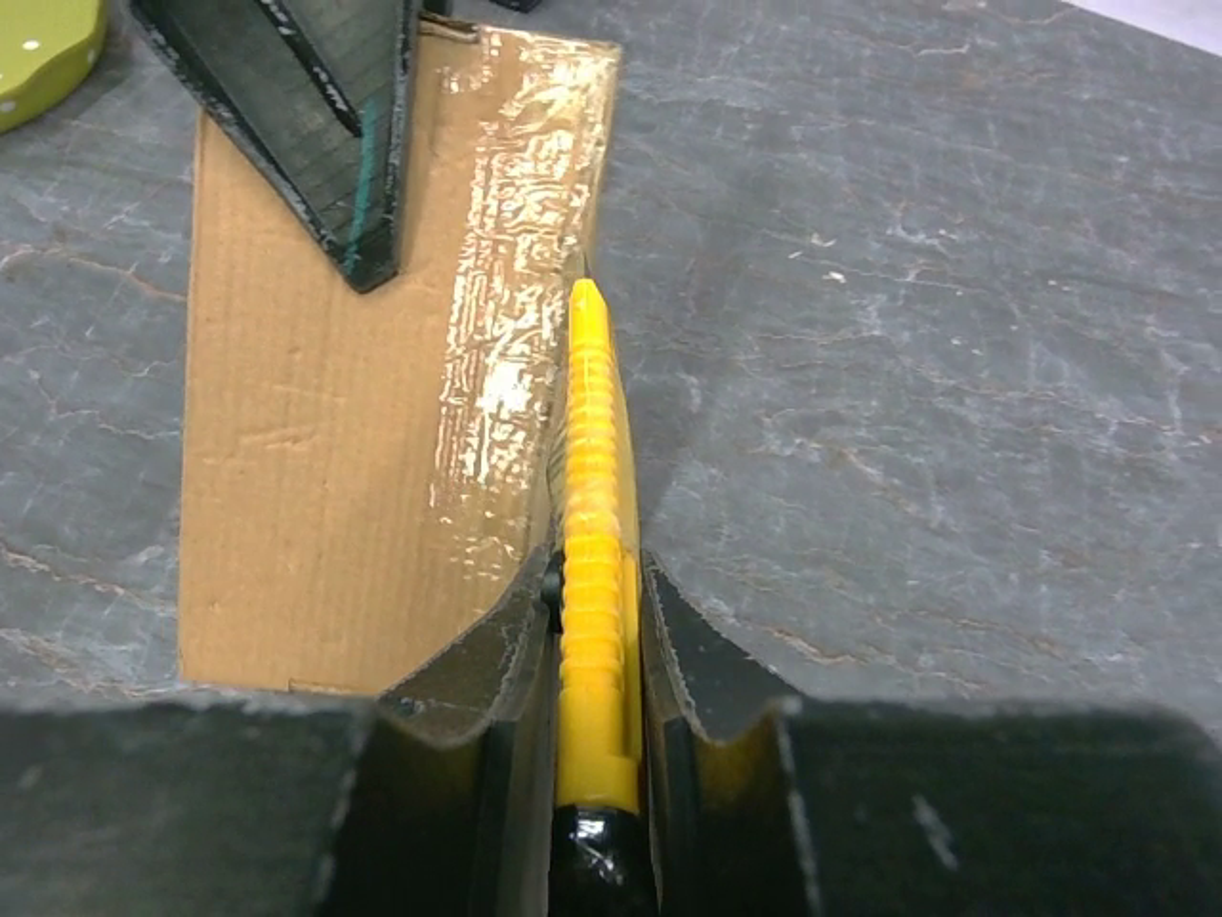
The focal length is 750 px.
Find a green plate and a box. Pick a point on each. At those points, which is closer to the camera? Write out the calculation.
Green plate: at (52, 39), depth ≈ 37.9 cm
Box: at (367, 449), depth ≈ 20.1 cm
Comparison: 20.1 < 37.9
Answer: box
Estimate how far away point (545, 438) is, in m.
0.205
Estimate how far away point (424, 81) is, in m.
0.172
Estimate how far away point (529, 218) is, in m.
0.185
